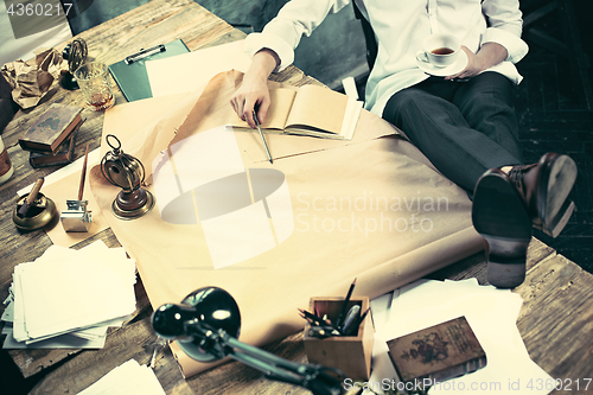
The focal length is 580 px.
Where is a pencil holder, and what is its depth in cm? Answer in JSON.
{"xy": [342, 345], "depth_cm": 109.4}
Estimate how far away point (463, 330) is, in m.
1.147
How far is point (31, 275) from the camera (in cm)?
134.0
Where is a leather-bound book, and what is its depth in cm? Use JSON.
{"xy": [437, 352], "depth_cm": 112.1}
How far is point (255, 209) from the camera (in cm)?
143.6
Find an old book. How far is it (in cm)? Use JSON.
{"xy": [308, 113], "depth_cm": 158.2}
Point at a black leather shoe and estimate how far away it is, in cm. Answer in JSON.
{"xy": [502, 228], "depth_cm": 122.4}
